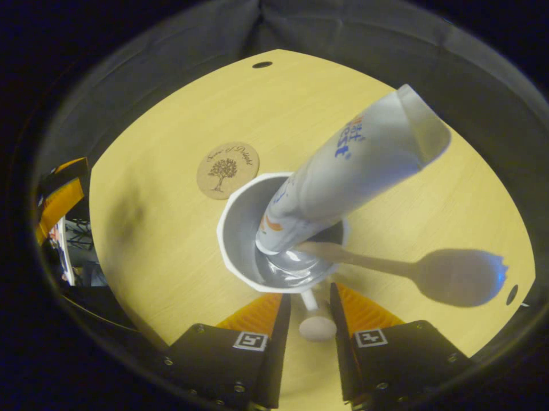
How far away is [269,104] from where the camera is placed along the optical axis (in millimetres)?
275

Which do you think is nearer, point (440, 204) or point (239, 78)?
point (440, 204)

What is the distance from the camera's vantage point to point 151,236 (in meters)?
0.251

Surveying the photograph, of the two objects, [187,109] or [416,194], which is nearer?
[416,194]

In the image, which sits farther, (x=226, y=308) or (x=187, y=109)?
(x=187, y=109)

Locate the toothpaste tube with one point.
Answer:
(341, 171)

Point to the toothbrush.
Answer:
(398,268)

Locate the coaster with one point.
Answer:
(227, 169)

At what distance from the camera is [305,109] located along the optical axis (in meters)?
0.255

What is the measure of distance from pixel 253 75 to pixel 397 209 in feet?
1.402

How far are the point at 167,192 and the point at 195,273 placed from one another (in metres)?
0.151

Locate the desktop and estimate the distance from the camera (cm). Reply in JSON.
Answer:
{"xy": [158, 240], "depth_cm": 24.6}

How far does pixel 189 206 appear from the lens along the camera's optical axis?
248 millimetres

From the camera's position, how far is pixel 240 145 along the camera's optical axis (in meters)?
0.257

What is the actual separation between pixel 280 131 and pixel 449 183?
270mm

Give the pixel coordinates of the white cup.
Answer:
(244, 228)

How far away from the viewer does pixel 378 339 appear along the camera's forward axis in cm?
4.5

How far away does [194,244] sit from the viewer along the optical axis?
0.751ft

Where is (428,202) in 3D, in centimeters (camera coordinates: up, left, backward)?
(0.6, -19.9, -17.9)

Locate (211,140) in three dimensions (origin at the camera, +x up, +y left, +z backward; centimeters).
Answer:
(12.0, 10.7, -27.5)

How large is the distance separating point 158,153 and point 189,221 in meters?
0.194

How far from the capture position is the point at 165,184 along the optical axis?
27.2 cm
